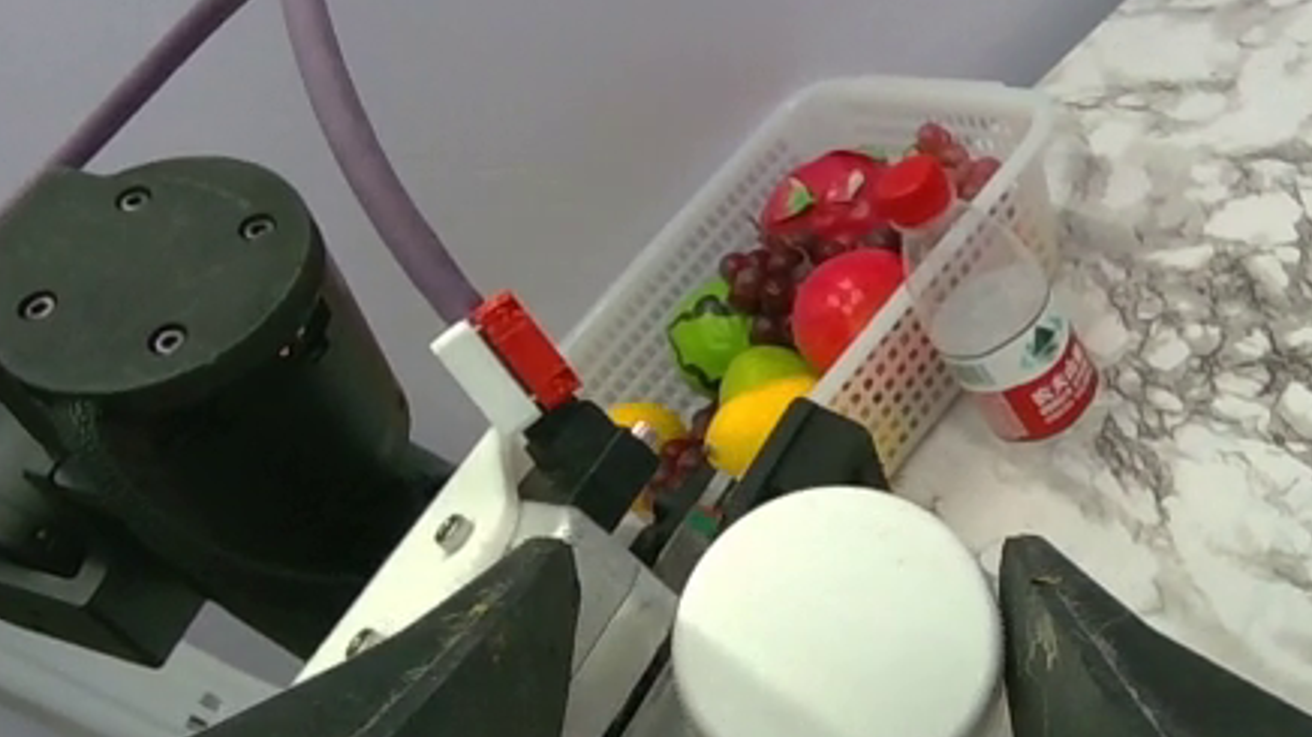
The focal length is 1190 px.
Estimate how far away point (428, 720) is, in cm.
9.3
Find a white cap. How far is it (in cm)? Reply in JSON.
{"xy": [841, 651], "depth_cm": 13.5}
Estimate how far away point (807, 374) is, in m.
0.668
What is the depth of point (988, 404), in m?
0.589
